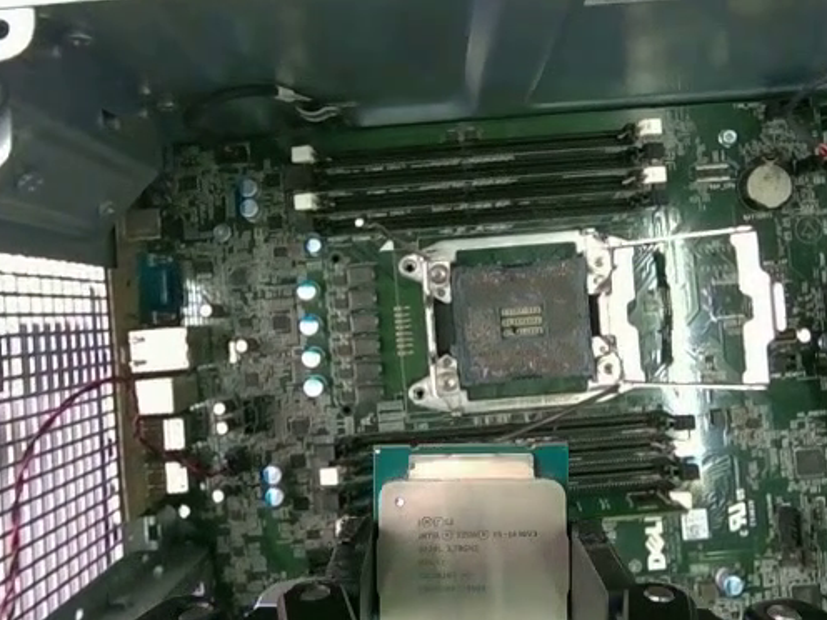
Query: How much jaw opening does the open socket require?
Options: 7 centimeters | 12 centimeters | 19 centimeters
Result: 7 centimeters
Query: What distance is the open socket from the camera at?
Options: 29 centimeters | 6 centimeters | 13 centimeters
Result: 29 centimeters
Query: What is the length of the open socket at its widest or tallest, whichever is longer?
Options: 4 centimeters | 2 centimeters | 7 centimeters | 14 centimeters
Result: 14 centimeters
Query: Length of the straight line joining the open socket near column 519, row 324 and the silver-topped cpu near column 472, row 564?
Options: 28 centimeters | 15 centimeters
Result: 15 centimeters
